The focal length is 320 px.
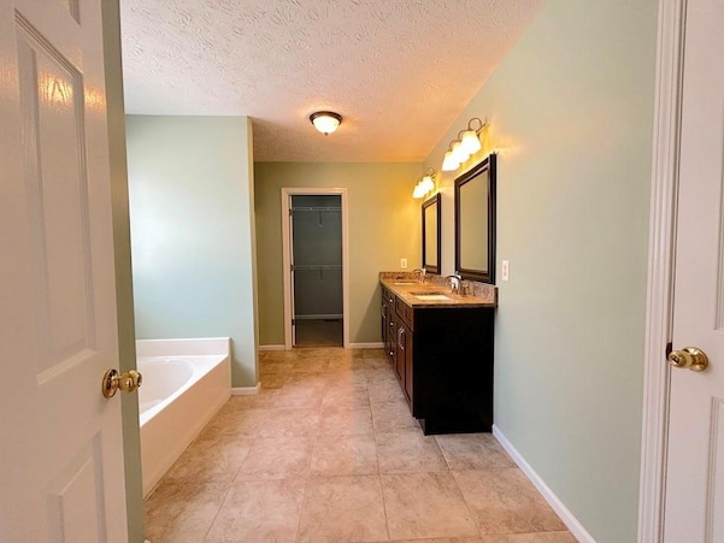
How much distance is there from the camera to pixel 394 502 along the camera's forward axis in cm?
153

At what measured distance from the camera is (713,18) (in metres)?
0.79

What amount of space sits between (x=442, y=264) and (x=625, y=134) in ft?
7.05

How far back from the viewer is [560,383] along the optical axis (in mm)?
1416

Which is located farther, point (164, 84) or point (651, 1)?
point (164, 84)

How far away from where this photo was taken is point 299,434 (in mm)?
2148

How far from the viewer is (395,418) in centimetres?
234

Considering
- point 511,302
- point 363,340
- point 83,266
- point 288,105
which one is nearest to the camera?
point 83,266

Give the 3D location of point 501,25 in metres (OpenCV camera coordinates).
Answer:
(0.69, -1.22, 1.58)

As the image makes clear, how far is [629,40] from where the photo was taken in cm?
104

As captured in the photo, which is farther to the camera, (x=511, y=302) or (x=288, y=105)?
(x=288, y=105)

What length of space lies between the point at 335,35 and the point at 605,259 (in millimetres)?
1642

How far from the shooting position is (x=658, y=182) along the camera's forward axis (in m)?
0.93

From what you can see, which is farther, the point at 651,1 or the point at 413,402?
the point at 413,402

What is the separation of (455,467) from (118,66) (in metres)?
2.40

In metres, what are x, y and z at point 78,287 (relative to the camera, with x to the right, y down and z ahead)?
(-0.58, 0.03, 0.65)

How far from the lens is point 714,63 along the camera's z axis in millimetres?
789

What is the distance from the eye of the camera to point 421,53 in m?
1.80

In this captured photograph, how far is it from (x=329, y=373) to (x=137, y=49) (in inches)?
114

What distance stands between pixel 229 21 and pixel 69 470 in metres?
1.86

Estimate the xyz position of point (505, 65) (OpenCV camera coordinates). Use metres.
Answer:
(0.83, -1.19, 1.83)

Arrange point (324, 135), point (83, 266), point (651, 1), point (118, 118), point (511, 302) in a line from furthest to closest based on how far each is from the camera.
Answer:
point (324, 135), point (511, 302), point (118, 118), point (651, 1), point (83, 266)

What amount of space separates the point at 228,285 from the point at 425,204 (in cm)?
230
